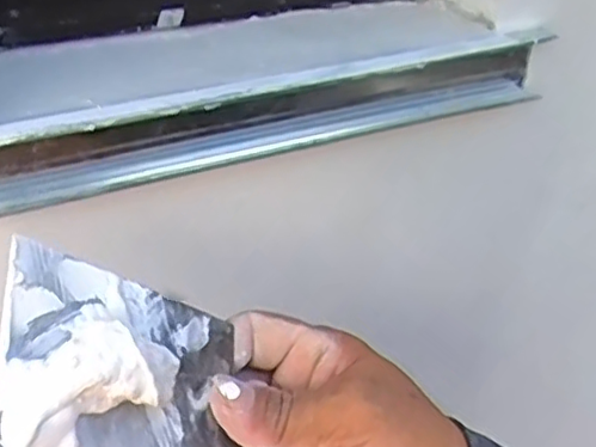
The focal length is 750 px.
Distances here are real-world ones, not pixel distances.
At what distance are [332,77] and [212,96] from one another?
0.081m

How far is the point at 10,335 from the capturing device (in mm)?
259

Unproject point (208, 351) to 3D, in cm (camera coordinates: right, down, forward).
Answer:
(-3.7, 5.3, 30.9)

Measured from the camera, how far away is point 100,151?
41.9 cm

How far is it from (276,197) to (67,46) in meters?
0.172

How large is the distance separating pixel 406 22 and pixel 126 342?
379mm

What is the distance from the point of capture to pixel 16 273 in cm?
26.6

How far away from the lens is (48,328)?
0.268 metres

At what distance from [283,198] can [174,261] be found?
0.088 meters

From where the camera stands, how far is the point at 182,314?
0.306 meters

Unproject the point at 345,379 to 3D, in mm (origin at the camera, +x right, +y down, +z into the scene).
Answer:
(19, 62, 301)

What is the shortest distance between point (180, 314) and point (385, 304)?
2.435 feet

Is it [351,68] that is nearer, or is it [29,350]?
[29,350]

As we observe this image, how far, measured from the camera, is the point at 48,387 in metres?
0.247

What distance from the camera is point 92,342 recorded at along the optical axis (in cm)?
25.4

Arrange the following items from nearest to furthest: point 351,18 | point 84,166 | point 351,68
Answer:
point 84,166 < point 351,68 < point 351,18

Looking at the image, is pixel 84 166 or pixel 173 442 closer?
pixel 173 442

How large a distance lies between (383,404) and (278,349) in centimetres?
5.4

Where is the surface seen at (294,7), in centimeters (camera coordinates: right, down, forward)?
(-0.3, -15.3, 53.4)

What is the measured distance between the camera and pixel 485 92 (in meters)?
0.544

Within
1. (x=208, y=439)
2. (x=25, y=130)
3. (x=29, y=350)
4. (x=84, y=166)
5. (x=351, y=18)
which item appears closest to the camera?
(x=29, y=350)

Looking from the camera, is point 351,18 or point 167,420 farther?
point 351,18

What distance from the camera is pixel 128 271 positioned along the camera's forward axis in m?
0.505
